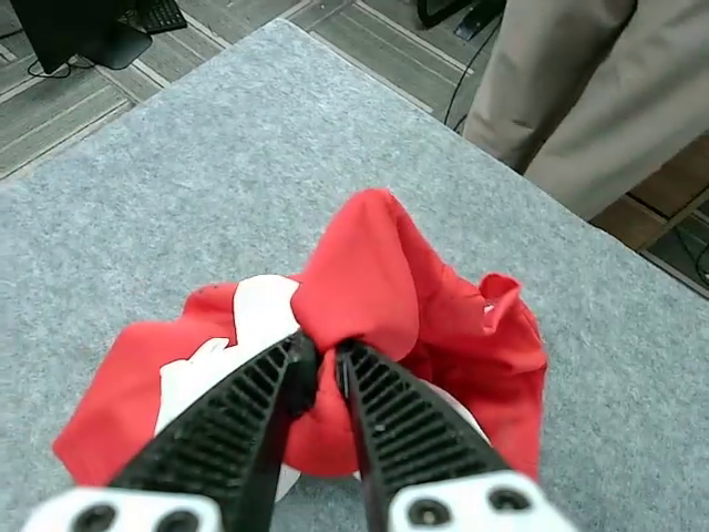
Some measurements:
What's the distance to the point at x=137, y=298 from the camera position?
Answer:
15.3 in
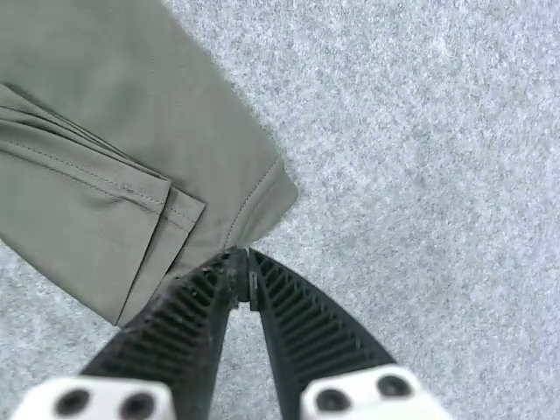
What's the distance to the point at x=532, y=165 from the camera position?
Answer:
11.8 in
